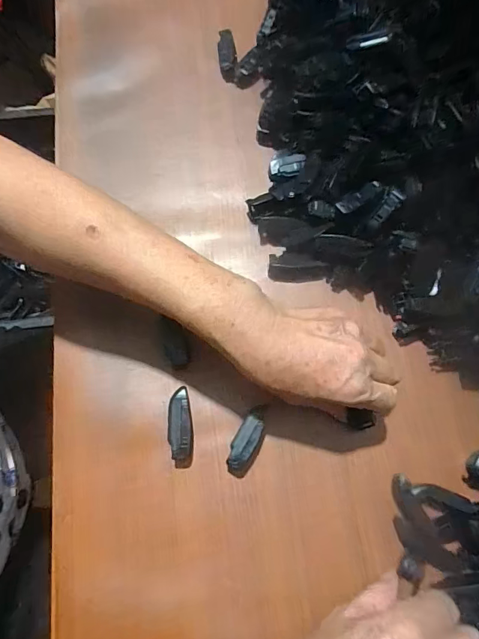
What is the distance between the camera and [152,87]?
1.452ft

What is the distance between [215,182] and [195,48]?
18.2 cm

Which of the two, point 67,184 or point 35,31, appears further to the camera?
point 35,31

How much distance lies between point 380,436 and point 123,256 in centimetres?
24.8

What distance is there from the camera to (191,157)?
1.366 feet

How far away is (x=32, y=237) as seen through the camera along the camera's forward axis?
10.40 inches

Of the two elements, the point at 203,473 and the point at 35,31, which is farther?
the point at 35,31

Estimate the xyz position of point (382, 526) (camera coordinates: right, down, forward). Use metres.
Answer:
(0.111, 0.162, 0.323)

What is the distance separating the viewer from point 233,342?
0.270 m

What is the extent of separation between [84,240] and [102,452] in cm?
17.5

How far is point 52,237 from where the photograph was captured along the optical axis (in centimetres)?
26.3

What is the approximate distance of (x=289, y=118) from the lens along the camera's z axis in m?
0.385

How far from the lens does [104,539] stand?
31.7 centimetres

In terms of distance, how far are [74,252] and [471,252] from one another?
31.5 centimetres

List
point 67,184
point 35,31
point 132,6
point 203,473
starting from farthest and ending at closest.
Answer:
point 35,31, point 132,6, point 203,473, point 67,184

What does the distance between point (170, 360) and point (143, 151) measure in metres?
0.216

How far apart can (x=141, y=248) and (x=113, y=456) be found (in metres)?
0.175

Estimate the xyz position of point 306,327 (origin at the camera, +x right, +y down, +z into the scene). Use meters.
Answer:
(0.046, 0.006, 0.282)

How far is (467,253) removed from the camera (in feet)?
1.159

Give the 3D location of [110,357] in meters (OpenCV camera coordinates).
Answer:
(-0.110, 0.032, 0.353)

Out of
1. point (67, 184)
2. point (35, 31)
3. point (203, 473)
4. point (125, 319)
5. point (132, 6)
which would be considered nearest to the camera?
point (67, 184)

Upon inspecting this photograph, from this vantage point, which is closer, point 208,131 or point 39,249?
point 39,249

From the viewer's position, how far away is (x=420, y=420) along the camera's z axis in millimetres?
355
